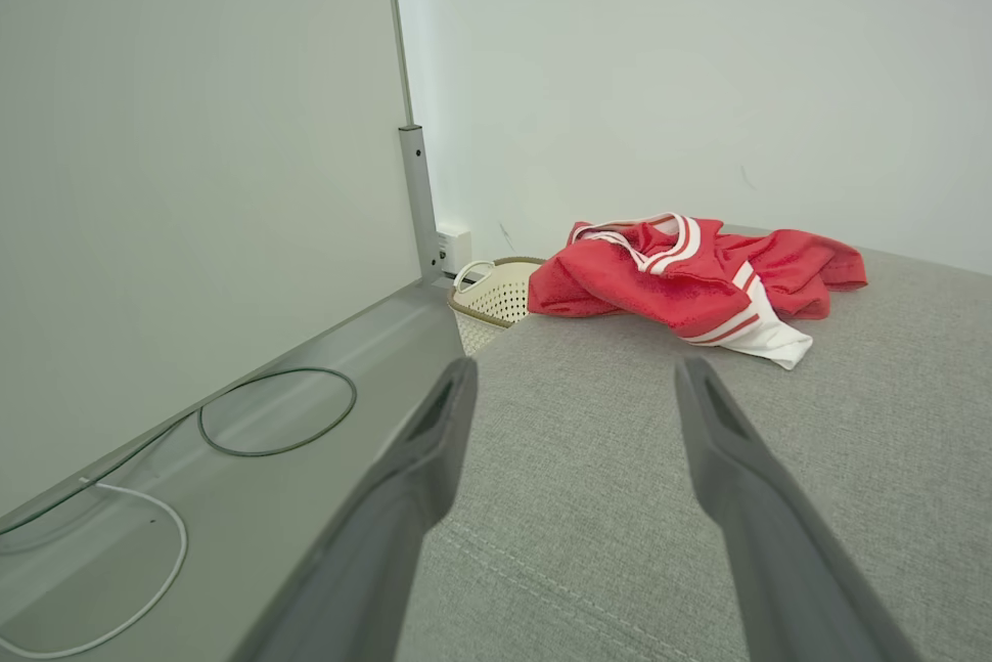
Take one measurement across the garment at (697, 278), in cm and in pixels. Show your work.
Physical size ≈ 19.1 cm
Opposite edges: (562, 249), (830, 308)
Apparent size = √((830 − 562)² + (308 − 249)²) = 274 px
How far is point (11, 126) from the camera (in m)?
0.466
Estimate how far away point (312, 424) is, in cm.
80.0
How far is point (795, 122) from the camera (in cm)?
63.4
